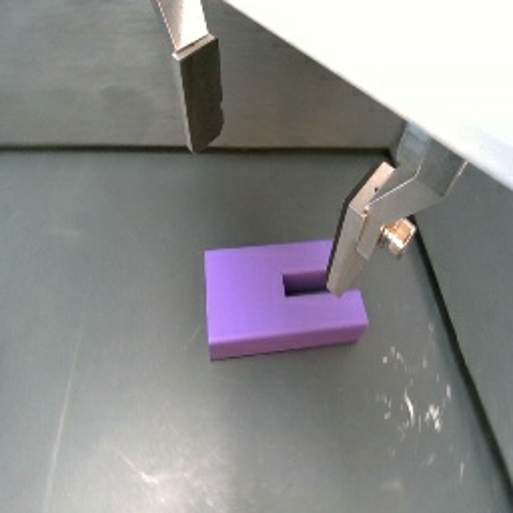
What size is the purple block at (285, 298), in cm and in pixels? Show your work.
Actual span ≈ 9.7 cm
Opposite edges: (207, 305), (357, 292)
Apparent span = √((357 - 207)² + (305 - 292)²) = 151 px
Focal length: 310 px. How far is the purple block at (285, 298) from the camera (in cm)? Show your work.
Depth = focal length × actual span / apparent span = 310 × 9.7 / 151 = 19.9 cm
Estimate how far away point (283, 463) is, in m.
0.174
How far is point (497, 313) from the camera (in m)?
0.195
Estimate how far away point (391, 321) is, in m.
0.219
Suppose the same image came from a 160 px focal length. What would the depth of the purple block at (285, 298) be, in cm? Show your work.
Depth = focal length × actual span / apparent span = 160 × 9.7 / 151 = 10.3 cm
